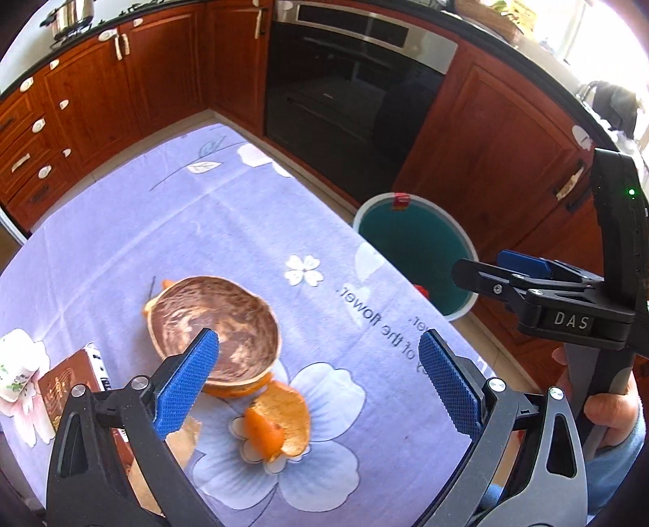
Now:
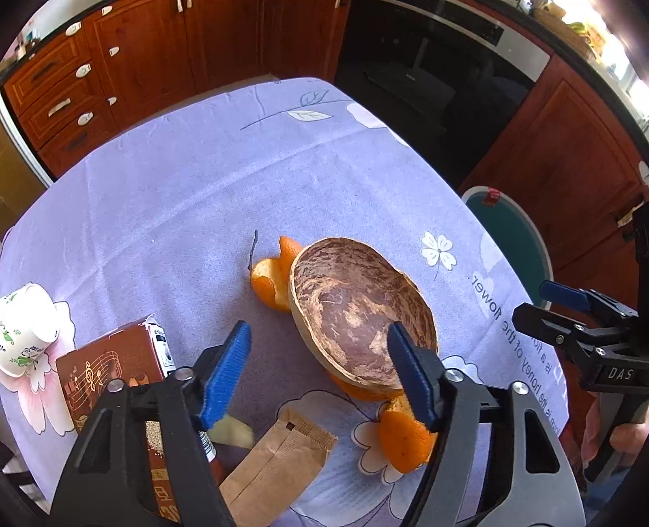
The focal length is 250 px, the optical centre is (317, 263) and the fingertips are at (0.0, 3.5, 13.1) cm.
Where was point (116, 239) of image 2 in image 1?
[70, 291]
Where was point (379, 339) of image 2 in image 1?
[239, 351]
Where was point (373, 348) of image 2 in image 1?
[233, 358]
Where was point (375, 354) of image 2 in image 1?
[233, 362]
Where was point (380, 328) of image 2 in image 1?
[242, 342]
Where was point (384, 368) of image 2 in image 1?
[236, 373]
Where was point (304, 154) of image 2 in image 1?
[192, 206]
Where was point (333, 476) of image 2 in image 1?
[221, 462]
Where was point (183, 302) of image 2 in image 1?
[113, 333]
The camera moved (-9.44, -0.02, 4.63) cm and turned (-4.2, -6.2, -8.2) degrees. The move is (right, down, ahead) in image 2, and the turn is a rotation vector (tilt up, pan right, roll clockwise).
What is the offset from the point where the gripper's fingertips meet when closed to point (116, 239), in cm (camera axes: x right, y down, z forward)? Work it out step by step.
Same point in image 1: (70, 291)
Lens distortion: too large to triangulate
Depth by eye ≈ 16.8 cm
Right of the camera ≈ -17.9 cm
Down from the camera ≈ -2.1 cm
From the fingertips = (right, down, depth) - fingertips = (-17.9, -2.1, 16.8) - (0.0, 3.5, 13.1) = (-17.9, -5.6, 3.7) cm
Between the fingers? no
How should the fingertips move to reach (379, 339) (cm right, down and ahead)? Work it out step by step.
Same point in image 1: (239, 351)
Lens distortion: too large to triangulate
Depth by eye ≈ 15.9 cm
Right of the camera ≈ 4.1 cm
Down from the camera ≈ 5.1 cm
From the fingertips = (right, down, depth) - fingertips = (4.1, 5.1, 15.9) - (0.0, 3.5, 13.1) = (4.1, 1.6, 2.8) cm
Between the fingers? no
